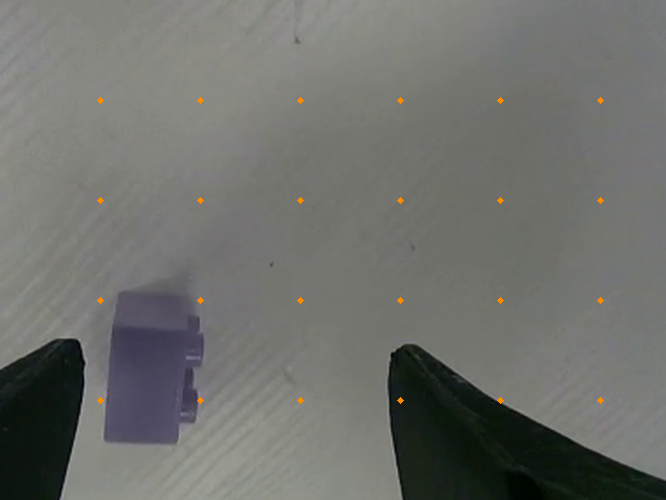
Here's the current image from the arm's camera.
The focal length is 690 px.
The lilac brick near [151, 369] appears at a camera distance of 6.7 inches.
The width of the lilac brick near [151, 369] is 0.8 inches.
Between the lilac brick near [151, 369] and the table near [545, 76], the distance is 5.5 inches.
